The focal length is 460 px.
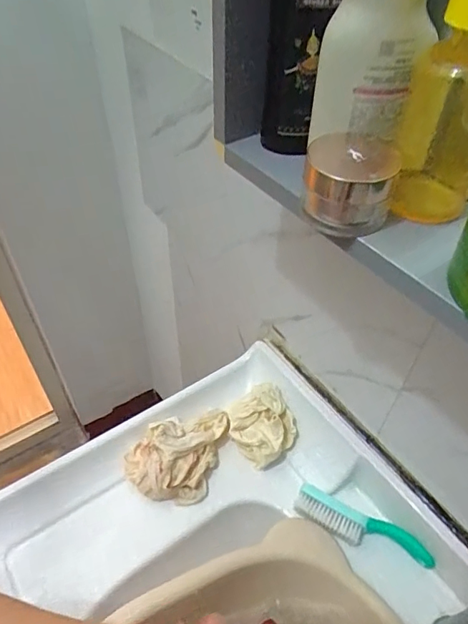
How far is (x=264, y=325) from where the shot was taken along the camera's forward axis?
677 mm

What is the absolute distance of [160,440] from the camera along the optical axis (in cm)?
55.5

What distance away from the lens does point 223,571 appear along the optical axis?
1.546 ft

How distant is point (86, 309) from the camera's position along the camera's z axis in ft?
4.16

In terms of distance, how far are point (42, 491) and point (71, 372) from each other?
88.6 centimetres

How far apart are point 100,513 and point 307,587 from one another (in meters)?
0.26

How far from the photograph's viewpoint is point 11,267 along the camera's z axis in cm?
108.2

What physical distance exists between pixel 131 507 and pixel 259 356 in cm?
26.0

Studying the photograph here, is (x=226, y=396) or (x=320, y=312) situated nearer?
(x=320, y=312)

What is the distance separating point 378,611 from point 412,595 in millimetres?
43

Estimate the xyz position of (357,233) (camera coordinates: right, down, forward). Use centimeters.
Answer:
(8.1, -5.1, 30.4)

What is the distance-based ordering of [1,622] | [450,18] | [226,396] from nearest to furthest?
[450,18] → [1,622] → [226,396]

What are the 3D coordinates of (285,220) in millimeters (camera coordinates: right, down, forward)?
(60, -105, 534)

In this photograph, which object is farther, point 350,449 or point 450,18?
point 350,449

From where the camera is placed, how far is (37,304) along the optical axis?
125.2cm

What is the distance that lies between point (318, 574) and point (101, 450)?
0.29 m

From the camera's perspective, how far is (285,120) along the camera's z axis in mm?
363

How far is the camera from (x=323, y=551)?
0.53 metres

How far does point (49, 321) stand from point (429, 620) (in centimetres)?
112.9

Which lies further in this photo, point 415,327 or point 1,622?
point 415,327

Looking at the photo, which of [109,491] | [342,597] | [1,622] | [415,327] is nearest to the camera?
[1,622]

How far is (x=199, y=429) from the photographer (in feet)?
1.94

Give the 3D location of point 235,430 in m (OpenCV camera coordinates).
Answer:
(0.001, 0.153, 0.600)
